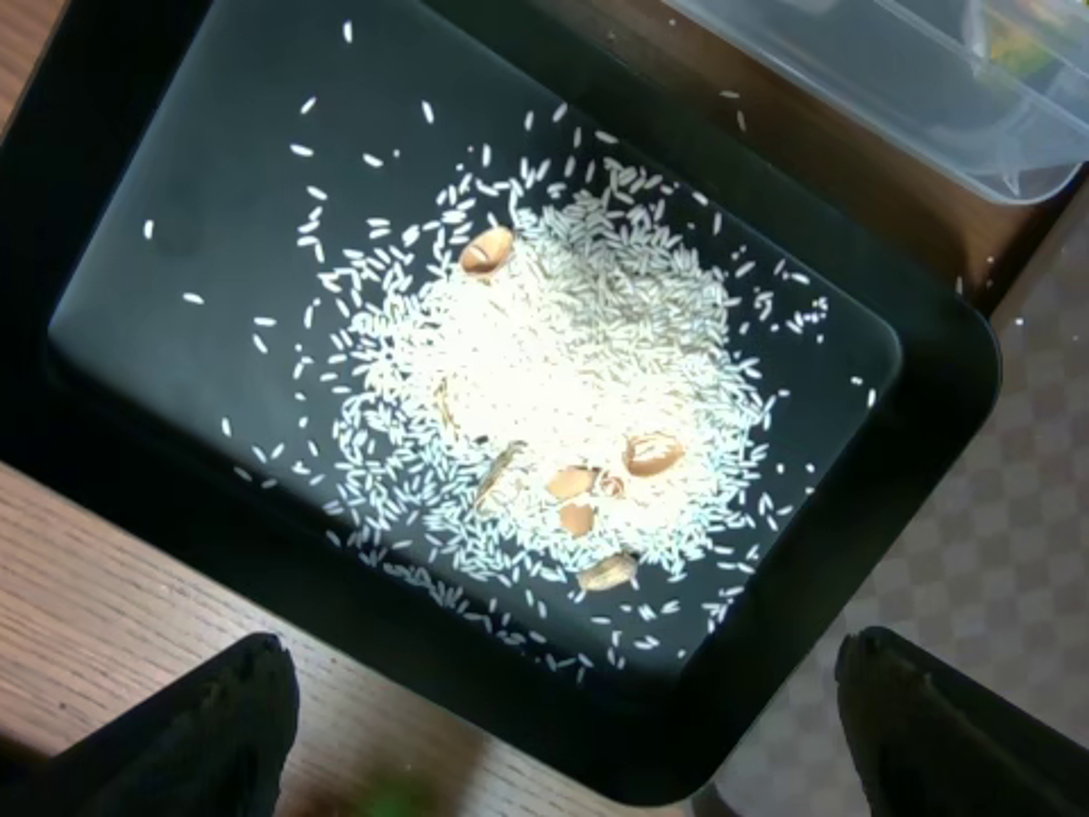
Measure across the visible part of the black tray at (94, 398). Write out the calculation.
True size: about 27.3 cm
Opposite edges: (23, 97), (865, 571)
Apparent size = sqrt((865 - 23)^2 + (571 - 97)^2) = 966 px
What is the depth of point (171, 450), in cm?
24.8
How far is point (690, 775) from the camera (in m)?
0.24
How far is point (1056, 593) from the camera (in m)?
0.26
